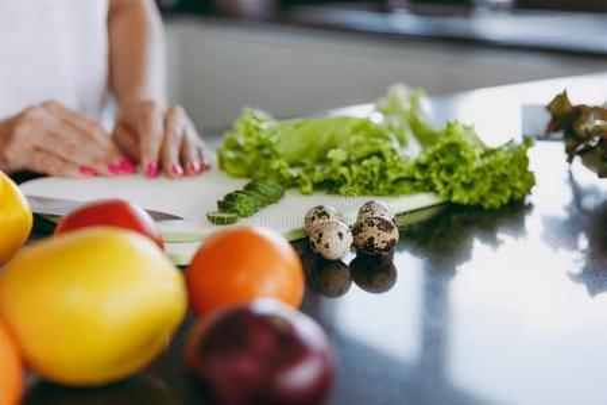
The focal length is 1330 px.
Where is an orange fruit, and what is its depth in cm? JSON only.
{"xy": [244, 269], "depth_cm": 74.6}
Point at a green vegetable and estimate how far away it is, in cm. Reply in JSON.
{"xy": [377, 155], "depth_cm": 109.7}
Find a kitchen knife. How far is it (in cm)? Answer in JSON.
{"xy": [70, 205], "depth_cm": 102.2}
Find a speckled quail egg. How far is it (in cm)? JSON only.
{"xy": [375, 235], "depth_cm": 94.2}
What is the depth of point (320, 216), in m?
0.964
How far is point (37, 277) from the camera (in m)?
0.690
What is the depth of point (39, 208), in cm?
102.4
